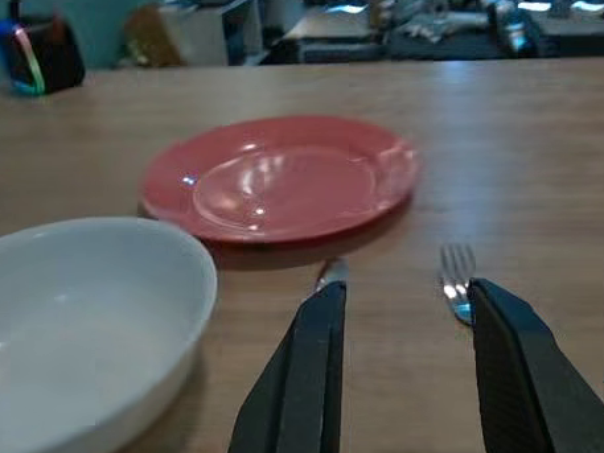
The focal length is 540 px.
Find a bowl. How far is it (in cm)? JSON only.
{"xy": [48, 374], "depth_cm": 24.3}
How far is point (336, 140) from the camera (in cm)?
46.3
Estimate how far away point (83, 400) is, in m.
0.230
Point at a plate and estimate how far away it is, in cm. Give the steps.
Position in the image: (288, 178)
Edges: (146, 179), (415, 179)
Span in pixels = 415 - 146 = 269 px
Actual span: about 19.4 cm
Depth = focal length * actual span / span in pixels = 540 * 19.4 / 269 = 38.9 cm
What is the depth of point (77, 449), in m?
0.178
